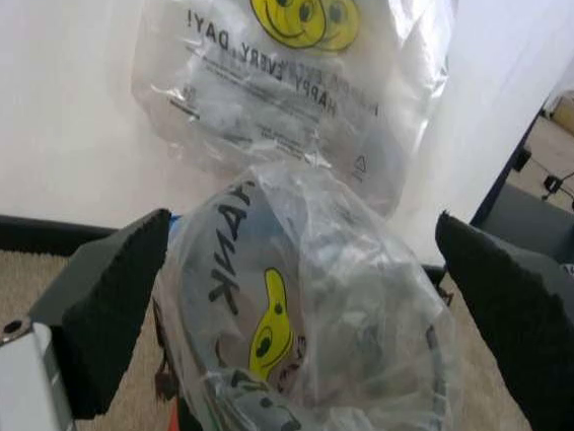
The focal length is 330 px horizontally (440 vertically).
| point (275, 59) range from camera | 41.1 centimetres. |
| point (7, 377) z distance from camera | 5.8 centimetres. |
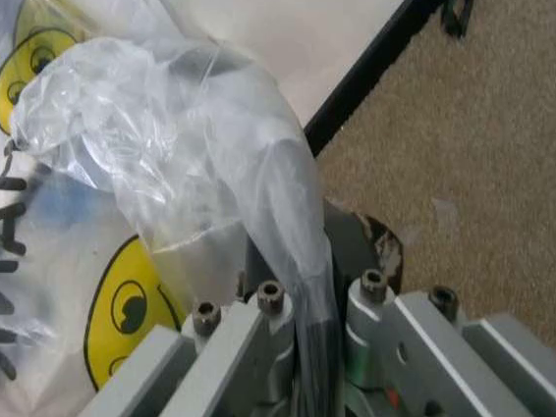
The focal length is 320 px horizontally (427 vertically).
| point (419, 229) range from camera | 40.9 centimetres. |
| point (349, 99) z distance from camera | 50.5 centimetres. |
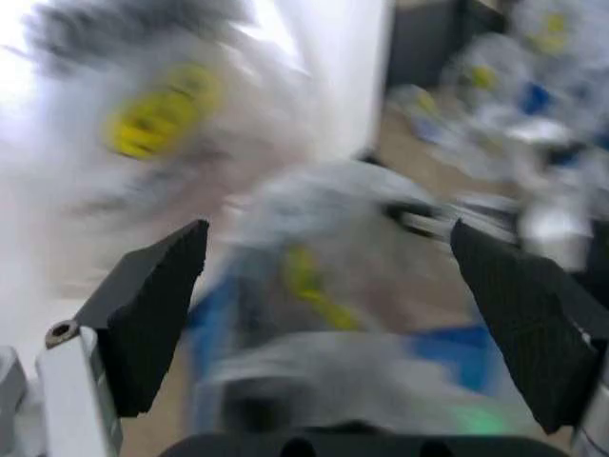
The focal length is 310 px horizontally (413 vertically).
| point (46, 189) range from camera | 31.5 centimetres. |
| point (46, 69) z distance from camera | 28.2 centimetres. |
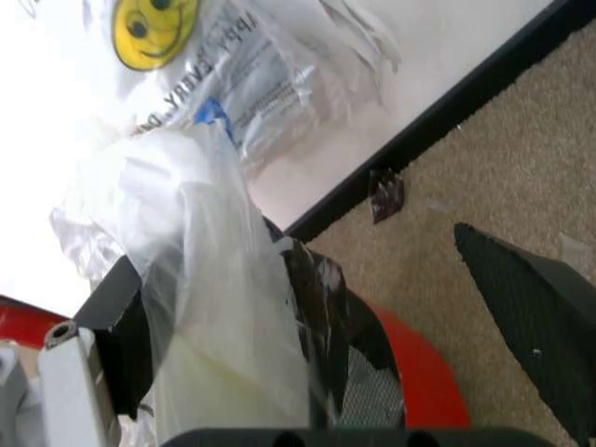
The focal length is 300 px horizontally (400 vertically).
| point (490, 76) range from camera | 39.7 centimetres. |
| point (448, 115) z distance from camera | 43.1 centimetres. |
